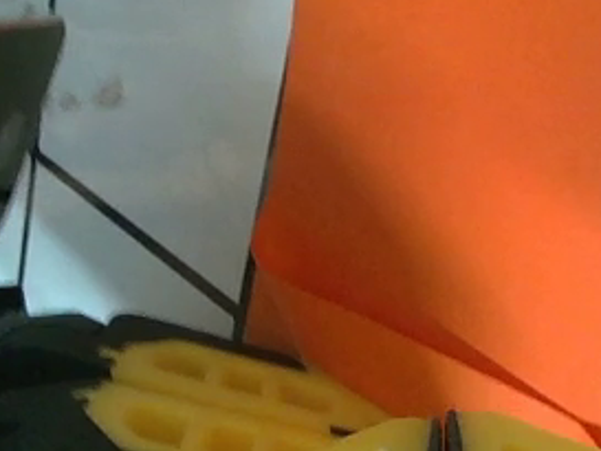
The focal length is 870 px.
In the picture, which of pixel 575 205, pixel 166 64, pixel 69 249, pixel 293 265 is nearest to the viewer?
pixel 575 205

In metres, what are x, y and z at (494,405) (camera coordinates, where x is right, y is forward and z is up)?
(0.034, 0.151, -0.031)

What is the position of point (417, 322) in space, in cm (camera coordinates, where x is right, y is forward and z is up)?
(2.2, 16.2, -1.8)

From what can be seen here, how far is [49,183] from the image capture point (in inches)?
10.28

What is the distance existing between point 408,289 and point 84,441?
61 millimetres

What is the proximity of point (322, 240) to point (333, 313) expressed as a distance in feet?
0.05

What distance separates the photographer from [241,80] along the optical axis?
0.19m

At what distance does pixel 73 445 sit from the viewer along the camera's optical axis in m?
0.13

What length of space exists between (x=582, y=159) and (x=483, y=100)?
2.1 cm

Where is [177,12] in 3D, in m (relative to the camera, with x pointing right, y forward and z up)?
(-0.029, 0.206, 0.050)

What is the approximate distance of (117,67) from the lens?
22.7 centimetres

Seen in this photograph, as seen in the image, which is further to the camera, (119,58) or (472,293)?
(119,58)

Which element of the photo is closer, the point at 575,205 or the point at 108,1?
the point at 575,205

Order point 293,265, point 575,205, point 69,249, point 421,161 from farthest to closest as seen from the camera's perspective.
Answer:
point 69,249, point 293,265, point 421,161, point 575,205

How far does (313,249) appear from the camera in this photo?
0.594 feet

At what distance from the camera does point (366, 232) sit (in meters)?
0.17

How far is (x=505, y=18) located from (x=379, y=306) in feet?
0.20

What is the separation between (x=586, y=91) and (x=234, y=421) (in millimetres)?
79

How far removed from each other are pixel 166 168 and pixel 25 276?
85 millimetres

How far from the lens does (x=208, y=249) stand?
20.8 cm

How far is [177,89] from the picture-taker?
21.0 centimetres

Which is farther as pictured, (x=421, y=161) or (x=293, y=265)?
(x=293, y=265)

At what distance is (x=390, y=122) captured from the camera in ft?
0.53
